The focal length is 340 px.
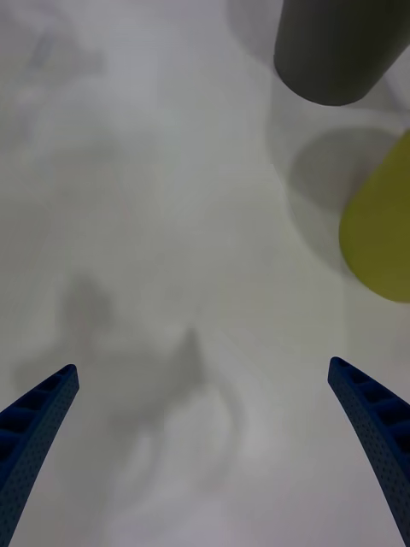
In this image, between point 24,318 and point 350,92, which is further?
point 350,92

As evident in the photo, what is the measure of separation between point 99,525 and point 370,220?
38.2 cm

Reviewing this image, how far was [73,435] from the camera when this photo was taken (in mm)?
311

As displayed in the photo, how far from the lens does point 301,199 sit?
0.419m

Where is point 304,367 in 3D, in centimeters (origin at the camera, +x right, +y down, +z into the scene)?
(11.1, 9.9, 36.2)

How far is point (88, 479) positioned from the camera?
302mm

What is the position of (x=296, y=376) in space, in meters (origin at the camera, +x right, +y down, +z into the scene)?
(0.102, 0.108, 0.359)

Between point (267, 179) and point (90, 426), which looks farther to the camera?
point (267, 179)

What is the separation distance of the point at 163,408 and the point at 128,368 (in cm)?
5.3

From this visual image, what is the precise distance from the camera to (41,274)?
13.78 inches

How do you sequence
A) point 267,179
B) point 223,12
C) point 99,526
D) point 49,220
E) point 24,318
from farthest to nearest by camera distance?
point 223,12 > point 267,179 > point 49,220 > point 24,318 > point 99,526

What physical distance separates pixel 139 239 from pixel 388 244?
0.837ft

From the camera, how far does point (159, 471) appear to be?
314 mm

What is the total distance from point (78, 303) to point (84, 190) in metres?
0.133

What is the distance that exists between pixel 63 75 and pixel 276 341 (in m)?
0.422

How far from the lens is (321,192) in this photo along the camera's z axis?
42.5 centimetres

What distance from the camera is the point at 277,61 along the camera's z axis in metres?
0.465

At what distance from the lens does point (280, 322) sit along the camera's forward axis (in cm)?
37.4

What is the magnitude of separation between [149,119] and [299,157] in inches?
7.84

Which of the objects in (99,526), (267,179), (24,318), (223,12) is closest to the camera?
(99,526)

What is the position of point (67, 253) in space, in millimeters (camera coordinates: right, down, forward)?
(-144, -24, 360)

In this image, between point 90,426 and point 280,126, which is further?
point 280,126

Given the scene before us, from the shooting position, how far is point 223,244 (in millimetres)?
391
